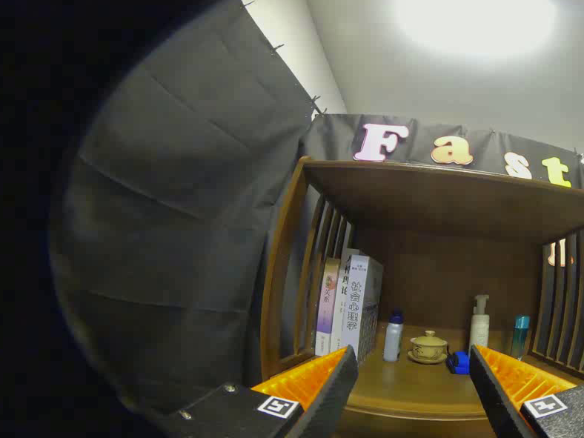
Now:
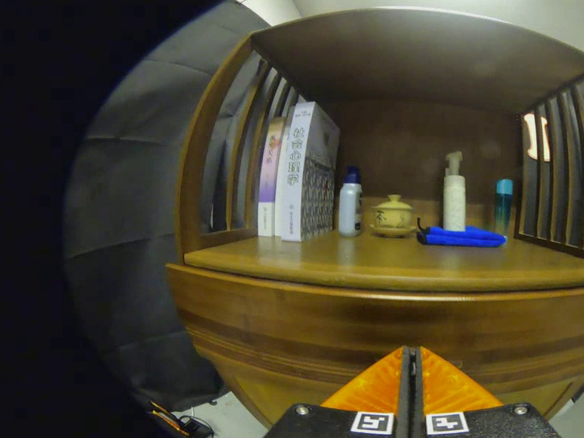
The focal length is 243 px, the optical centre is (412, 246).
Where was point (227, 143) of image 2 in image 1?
[268, 235]
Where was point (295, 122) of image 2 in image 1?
[352, 275]
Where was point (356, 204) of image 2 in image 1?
[399, 340]
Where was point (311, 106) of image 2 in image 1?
[366, 260]
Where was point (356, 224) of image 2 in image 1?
[397, 354]
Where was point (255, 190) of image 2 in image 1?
[313, 320]
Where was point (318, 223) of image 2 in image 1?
[366, 350]
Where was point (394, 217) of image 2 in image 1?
[429, 351]
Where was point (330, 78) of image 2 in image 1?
[377, 214]
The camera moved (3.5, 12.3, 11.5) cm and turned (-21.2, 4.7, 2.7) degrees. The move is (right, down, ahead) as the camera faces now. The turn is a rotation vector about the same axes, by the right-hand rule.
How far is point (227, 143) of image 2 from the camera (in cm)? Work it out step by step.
Match in image 1: (268, 235)
Lens distortion: too large to triangulate
Depth ≈ 63.7 cm
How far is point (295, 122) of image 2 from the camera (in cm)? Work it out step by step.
Match in image 1: (352, 275)
Lens distortion: too large to triangulate
Depth ≈ 29.3 cm
